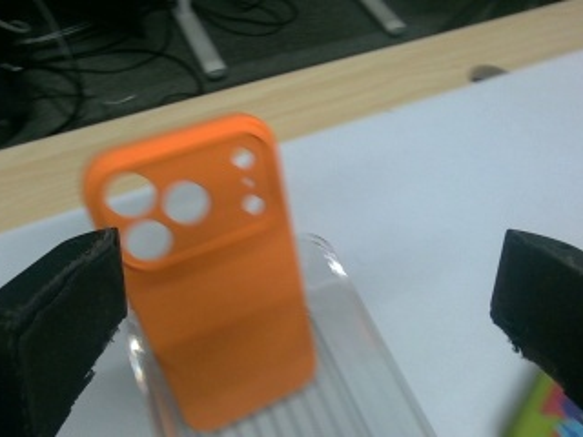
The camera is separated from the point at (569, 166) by 33.6 cm.
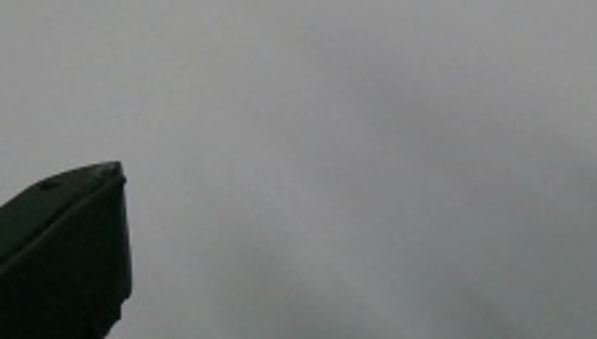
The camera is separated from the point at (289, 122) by 16.5 cm.
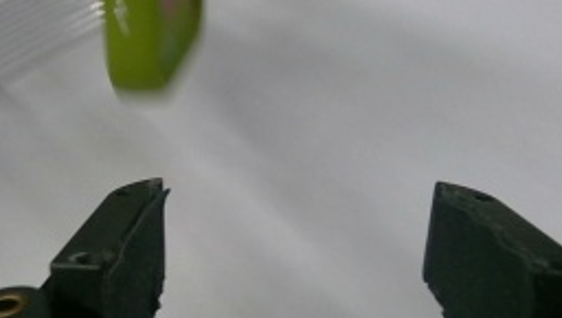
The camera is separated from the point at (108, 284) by 6.4 cm.
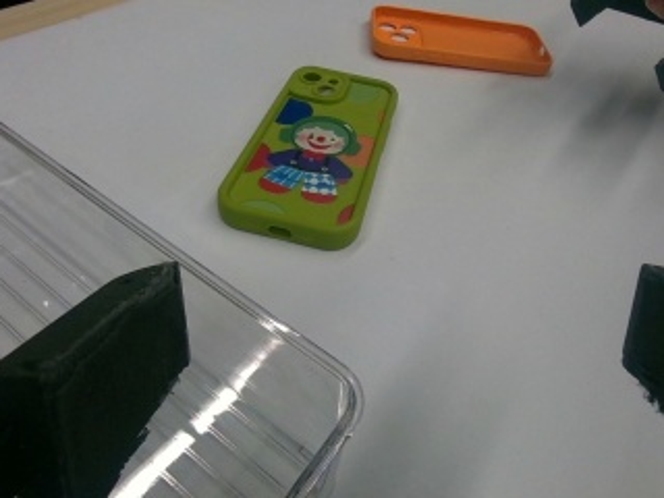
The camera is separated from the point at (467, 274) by 22.4 cm.
